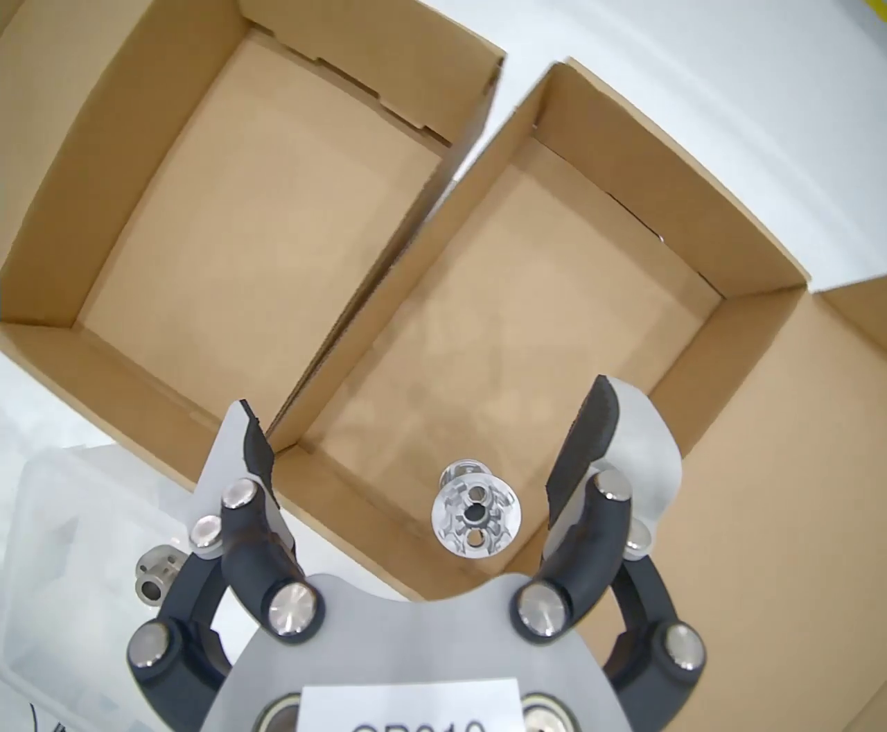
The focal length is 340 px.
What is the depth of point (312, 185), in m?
0.26
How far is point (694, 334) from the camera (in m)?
0.26
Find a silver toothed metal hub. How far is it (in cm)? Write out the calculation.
Position in the image: (475, 515)
Edge pixels: (464, 556), (489, 470)
Span in the image = sqrt((489 - 464)^2 + (556 - 470)^2) = 90 px
Physical span: about 5.5 cm
Depth = focal length * physical span / span in the image = 340 * 5.5 / 90 = 20.8 cm
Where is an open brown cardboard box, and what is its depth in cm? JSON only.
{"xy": [527, 311], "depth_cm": 26.4}
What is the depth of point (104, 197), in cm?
22.7
